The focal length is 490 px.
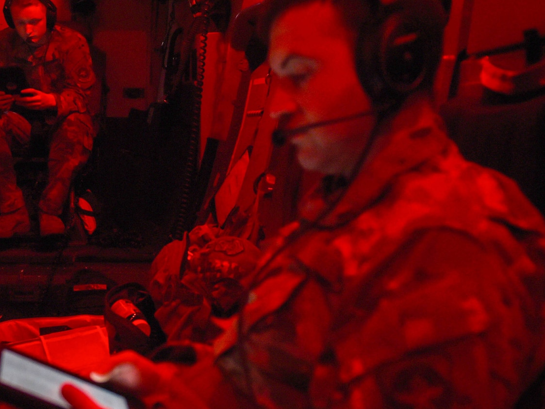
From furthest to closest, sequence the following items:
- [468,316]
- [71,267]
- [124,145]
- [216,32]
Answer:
1. [124,145]
2. [216,32]
3. [71,267]
4. [468,316]

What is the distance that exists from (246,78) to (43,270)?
1.60 metres

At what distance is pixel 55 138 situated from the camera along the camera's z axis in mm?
3077

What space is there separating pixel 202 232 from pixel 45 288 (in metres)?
1.20

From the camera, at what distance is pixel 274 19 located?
0.79m

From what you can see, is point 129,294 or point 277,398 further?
point 129,294

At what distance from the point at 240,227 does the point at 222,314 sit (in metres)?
0.55

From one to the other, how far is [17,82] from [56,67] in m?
0.49

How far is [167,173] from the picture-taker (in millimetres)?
3630

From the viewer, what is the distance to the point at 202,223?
8.93ft

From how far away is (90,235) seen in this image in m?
3.20

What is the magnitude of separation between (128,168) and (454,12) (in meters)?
2.81

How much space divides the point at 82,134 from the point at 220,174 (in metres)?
1.02

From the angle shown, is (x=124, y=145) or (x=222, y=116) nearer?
(x=222, y=116)

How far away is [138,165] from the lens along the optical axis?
3611mm

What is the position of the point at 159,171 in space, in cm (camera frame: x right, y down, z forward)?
(-86, -25, 363)

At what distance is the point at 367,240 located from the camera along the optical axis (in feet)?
2.23

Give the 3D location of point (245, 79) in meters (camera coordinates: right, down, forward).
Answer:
(-0.16, -0.72, 2.79)

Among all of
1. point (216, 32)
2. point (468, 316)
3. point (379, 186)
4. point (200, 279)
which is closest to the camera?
point (468, 316)

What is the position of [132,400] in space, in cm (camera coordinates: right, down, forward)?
(-24, 34, 84)

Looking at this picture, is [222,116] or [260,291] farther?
[222,116]

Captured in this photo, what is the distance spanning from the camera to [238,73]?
9.68 feet

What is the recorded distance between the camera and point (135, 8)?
190 inches
